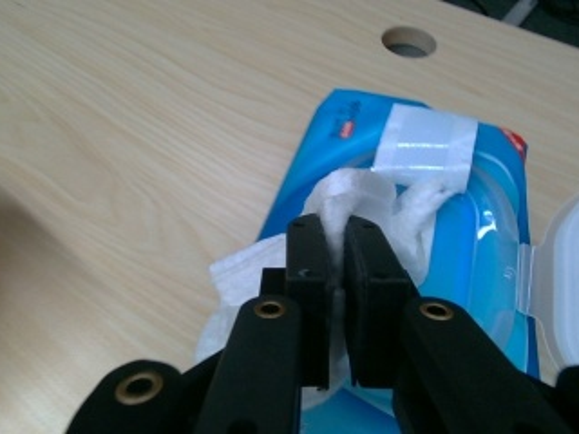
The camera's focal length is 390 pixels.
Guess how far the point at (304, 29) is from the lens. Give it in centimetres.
36.1 centimetres
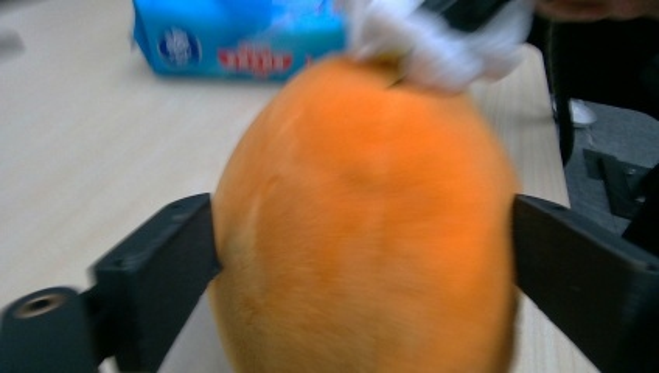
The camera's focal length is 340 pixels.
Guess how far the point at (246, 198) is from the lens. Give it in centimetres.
9.6 centimetres
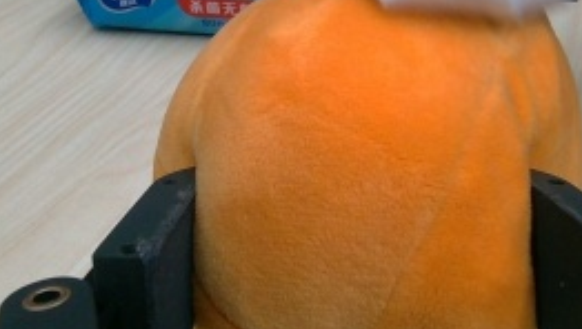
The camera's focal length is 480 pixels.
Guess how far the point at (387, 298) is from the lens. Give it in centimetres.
6.8 centimetres
